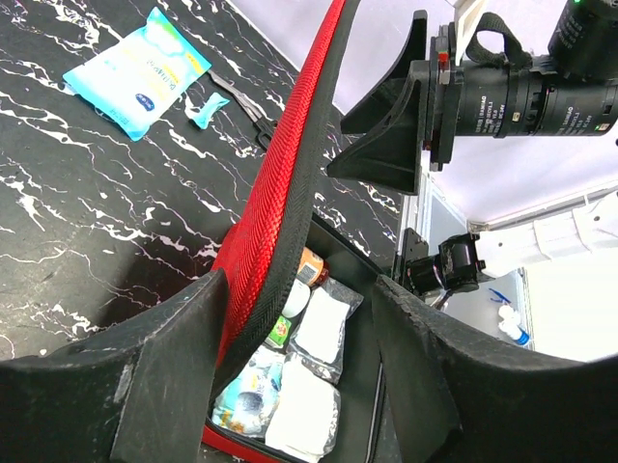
is the point at x=354, y=438 behind the point at x=341, y=248 depth-wise
Answer yes or no. -> no
I want to know how far the point at x=55, y=233 is from the camera. -> The depth is 34.3 cm.
Is the point at x=324, y=95 farther from the camera than the point at x=571, y=83? Answer yes or no. -> no
distance camera the point at x=270, y=422 -> Looks like 37.9 cm.
Give me the depth of the point at x=98, y=436. -> About 6.1 cm.
Now find how far the point at x=324, y=95 is from the point at x=571, y=83. -> approx 20.9 cm
